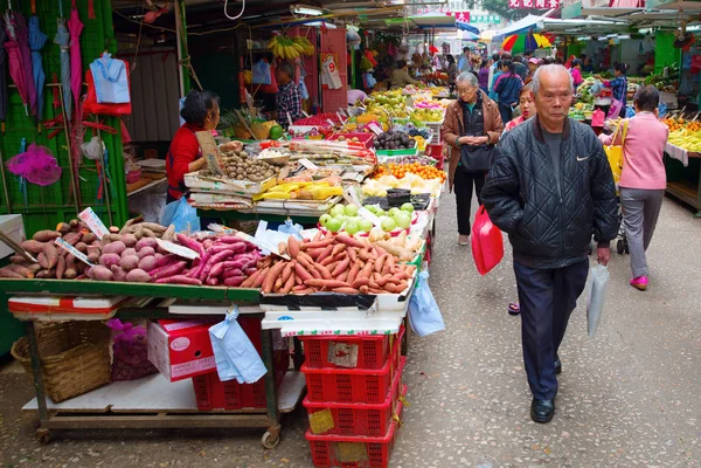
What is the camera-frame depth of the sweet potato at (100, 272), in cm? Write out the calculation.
Edges: (87, 273), (113, 274)
Real size parallel to the image plane ≈ 14.9 cm
Size in pixels = √((113 - 87)² + (274 - 273)²) = 26 px
Focal length ≈ 660 px
Distance = focal length · real size / size in pixels = 660 · 14.9 / 26 = 378.2 cm
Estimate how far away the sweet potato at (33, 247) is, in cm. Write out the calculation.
Edges: (21, 244), (42, 249)
Real size parallel to the image plane ≈ 13.2 cm
Size in pixels = √((42 - 21)² + (249 - 244)²) = 22 px
Distance = focal length · real size / size in pixels = 660 · 13.2 / 22 = 396.0 cm
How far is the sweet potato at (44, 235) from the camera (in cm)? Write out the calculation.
Edges: (31, 238), (60, 233)
Real size parallel to the image plane ≈ 18.3 cm
Size in pixels = √((60 - 31)² + (238 - 233)²) = 29 px
Distance = focal length · real size / size in pixels = 660 · 18.3 / 29 = 416.5 cm
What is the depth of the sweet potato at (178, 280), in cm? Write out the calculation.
Edges: (156, 279), (202, 282)
Real size parallel to the image plane ≈ 25.8 cm
Size in pixels = √((202 - 156)² + (282 - 279)²) = 46 px
Distance = focal length · real size / size in pixels = 660 · 25.8 / 46 = 370.2 cm
